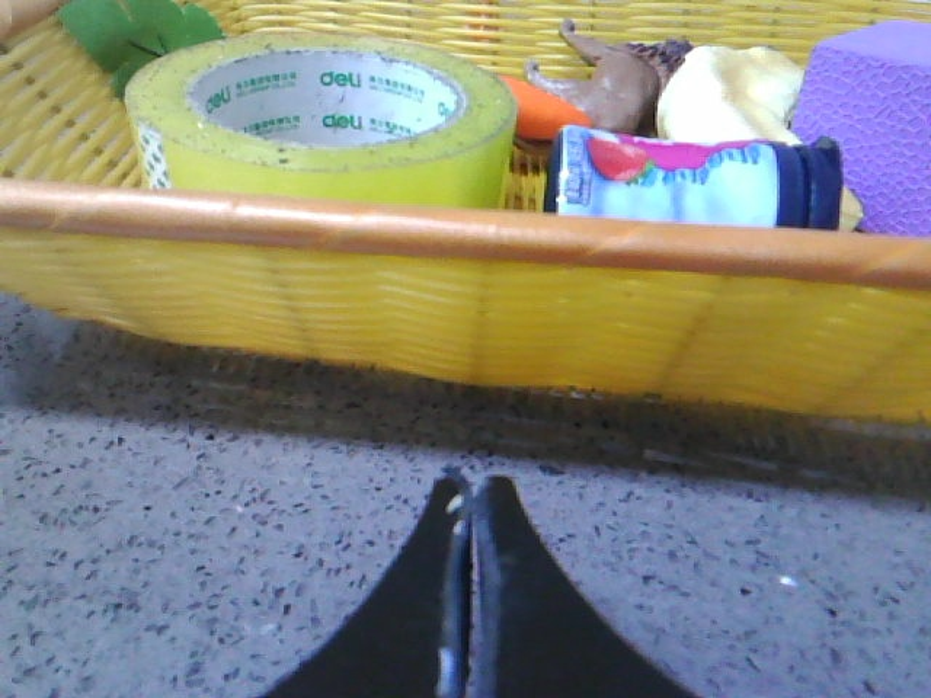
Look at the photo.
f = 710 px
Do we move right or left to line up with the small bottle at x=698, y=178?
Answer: right
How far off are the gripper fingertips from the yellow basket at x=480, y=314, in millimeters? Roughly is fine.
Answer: 49 millimetres
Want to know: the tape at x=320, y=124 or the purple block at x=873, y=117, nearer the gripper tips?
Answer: the tape
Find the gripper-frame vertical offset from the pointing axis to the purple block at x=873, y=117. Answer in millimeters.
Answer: up 54 millimetres
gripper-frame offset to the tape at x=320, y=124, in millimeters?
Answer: left 52 millimetres, up 51 millimetres, forward 169 millimetres
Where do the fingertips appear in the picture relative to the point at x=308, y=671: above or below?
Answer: above
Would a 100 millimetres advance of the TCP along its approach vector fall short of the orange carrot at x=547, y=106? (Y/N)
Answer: Y
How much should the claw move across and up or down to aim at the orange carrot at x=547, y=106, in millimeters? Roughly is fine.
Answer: right 33 millimetres, up 56 millimetres
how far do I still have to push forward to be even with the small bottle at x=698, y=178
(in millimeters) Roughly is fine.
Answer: 102 millimetres
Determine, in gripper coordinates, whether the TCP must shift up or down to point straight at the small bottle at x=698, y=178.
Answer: up
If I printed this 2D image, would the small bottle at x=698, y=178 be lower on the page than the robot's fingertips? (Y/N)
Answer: N
